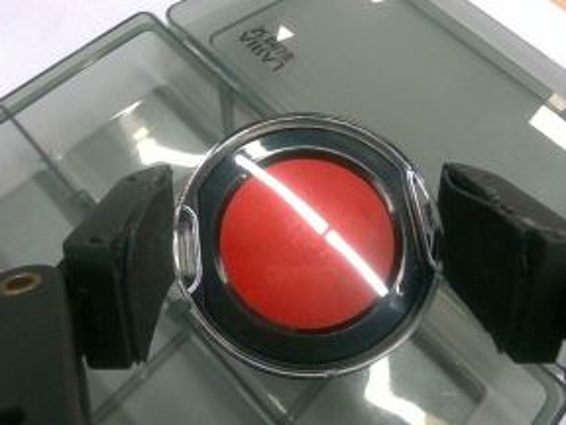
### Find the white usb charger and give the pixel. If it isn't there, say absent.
absent

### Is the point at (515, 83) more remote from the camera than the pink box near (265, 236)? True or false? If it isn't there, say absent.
absent

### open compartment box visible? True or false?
True.

